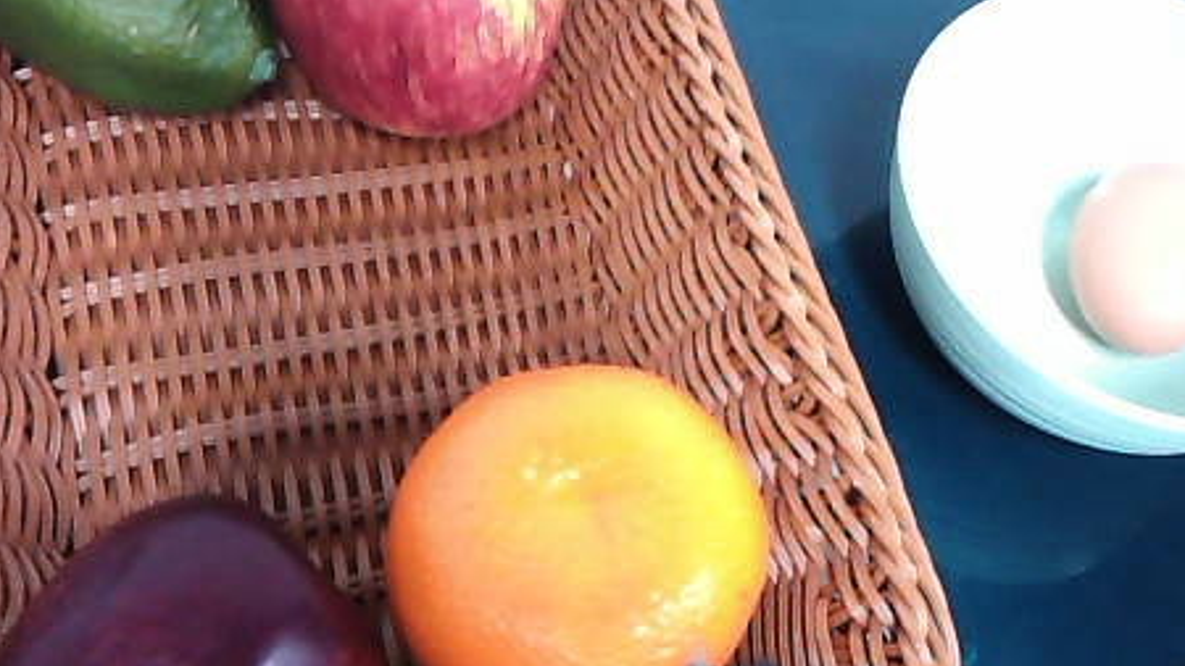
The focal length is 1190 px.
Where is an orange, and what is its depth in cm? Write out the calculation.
Location: (580, 533)
Edges: (420, 657), (729, 436)
Span in pixels = √((729 - 420)² + (657 - 436)²) = 380 px
True span ≈ 7.5 cm
Distance = focal length × true span / span in pixels = 1190 × 7.5 / 380 = 23.5 cm
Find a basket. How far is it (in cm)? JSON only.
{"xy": [130, 309], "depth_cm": 28.4}
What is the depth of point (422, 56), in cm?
28.0
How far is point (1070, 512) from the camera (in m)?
0.332
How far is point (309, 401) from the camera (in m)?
0.287
